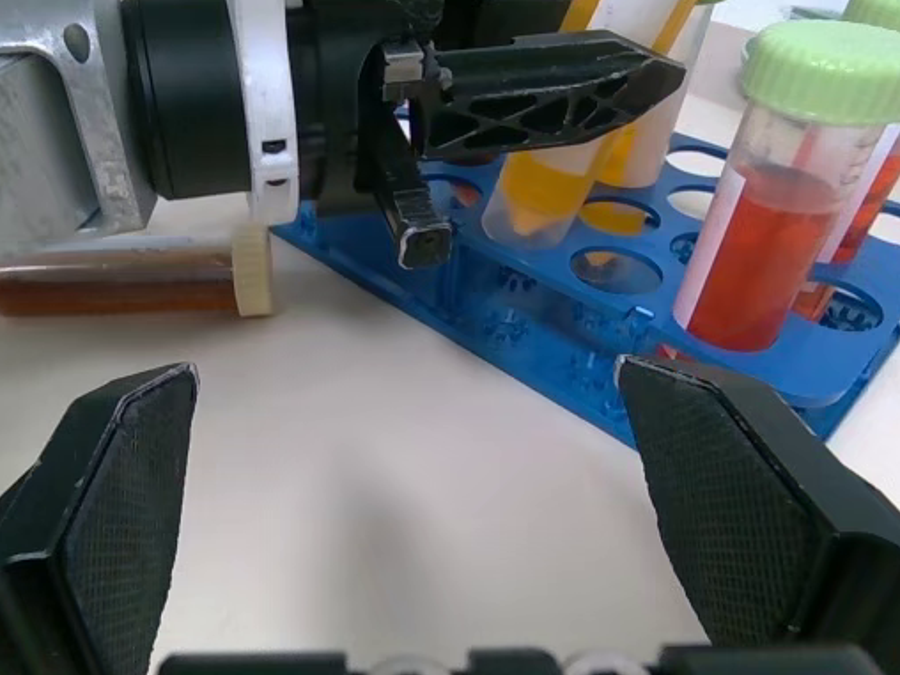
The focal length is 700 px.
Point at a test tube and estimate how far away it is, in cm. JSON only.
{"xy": [828, 84], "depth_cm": 13.5}
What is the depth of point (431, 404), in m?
0.22
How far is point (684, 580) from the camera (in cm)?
8.5
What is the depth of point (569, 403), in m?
0.22
